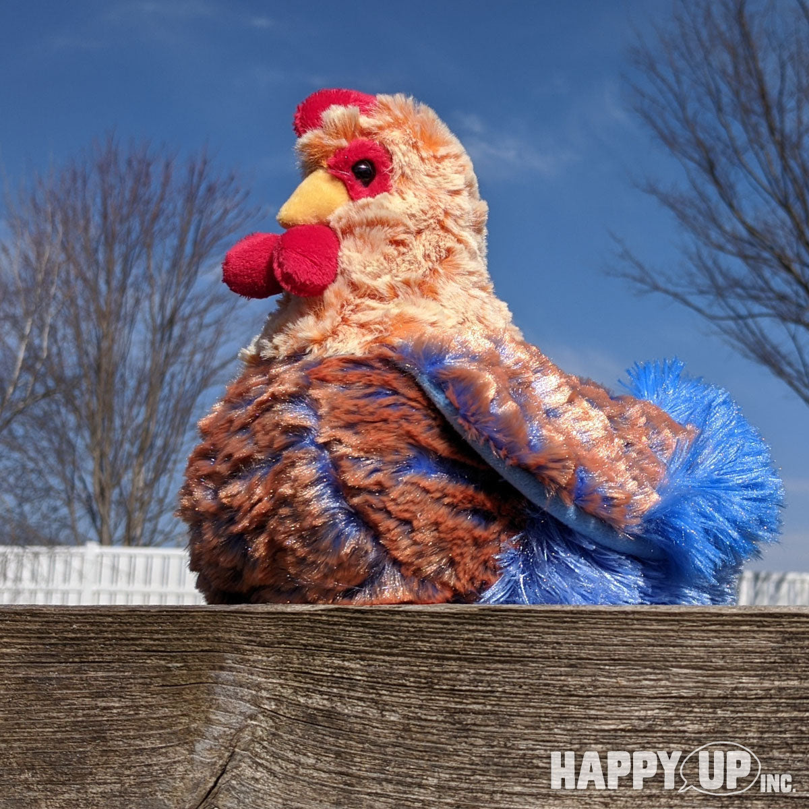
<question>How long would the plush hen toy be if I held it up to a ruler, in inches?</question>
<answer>10.6</answer>
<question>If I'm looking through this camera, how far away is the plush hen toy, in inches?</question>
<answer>22.2</answer>
